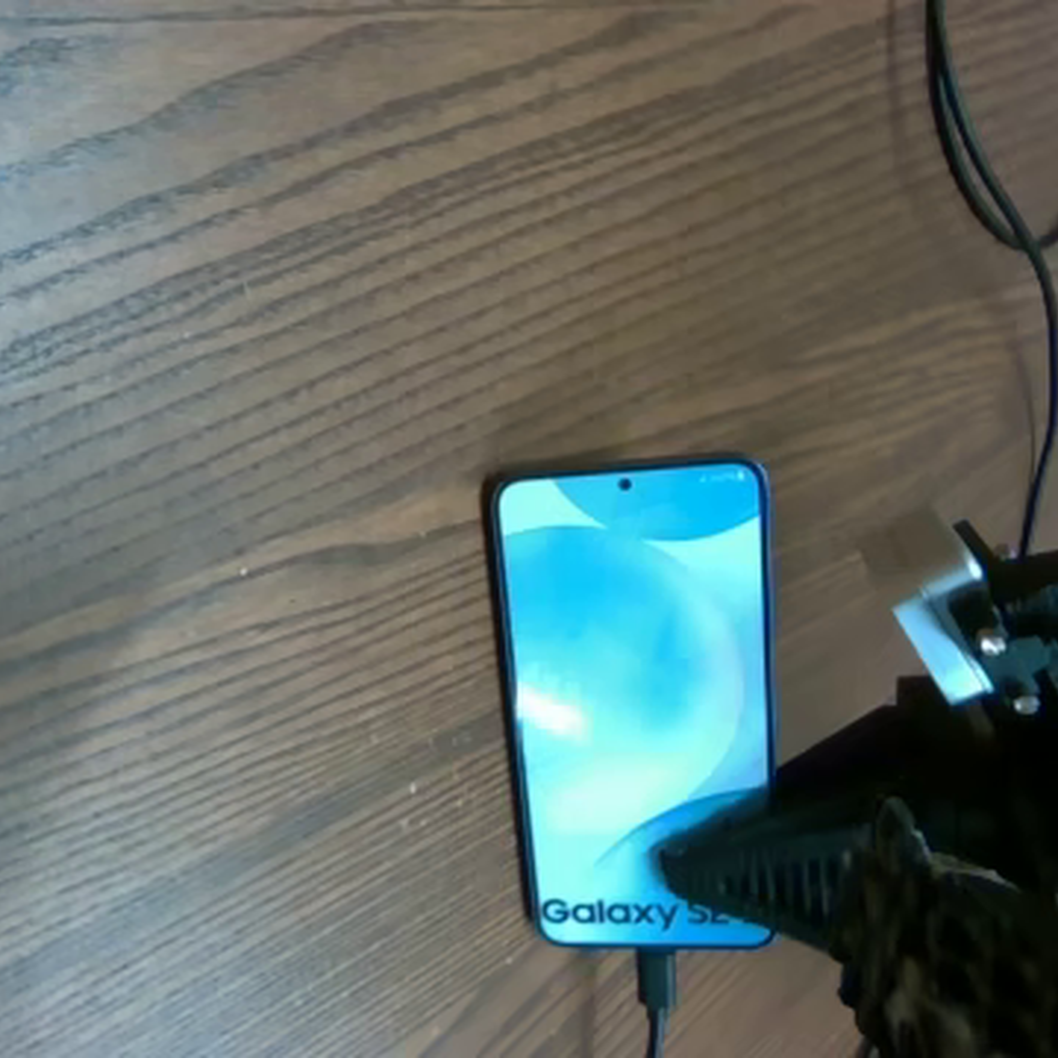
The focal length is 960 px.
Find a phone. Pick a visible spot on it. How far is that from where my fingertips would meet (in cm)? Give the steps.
Where the fingertips would meet: pixel (398, 868), depth: about 9.5 cm
Phone: pixel (630, 545), depth: about 27.4 cm
Ahead = object depth - fingertip depth = 27.4 - 9.5 = 17.9 cm
Right of the fingertips: about 6.5 cm
Down from the fingertips: about -3.0 cm
Total distance = sqrt(ahead^2 + right^2 + down^2) = sqrt(17.9^2 + 6.5^2 + (-3.0)^2) = 19.3 cm
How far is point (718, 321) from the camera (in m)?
0.327
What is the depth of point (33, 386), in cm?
20.4
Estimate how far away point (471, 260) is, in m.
0.264
